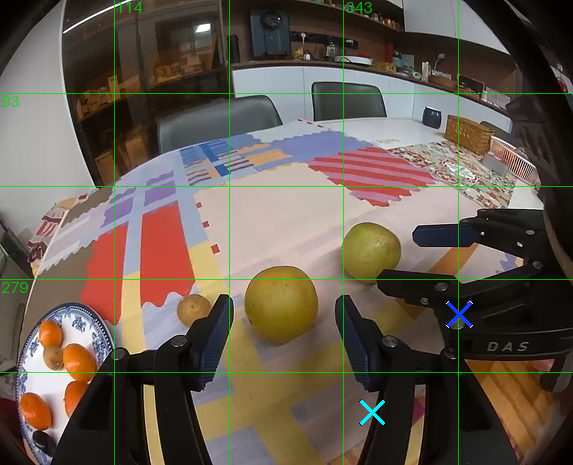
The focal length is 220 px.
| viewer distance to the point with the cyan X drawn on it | 101 mm |
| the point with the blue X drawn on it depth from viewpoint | 72 mm |
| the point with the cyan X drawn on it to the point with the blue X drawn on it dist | 84 mm |
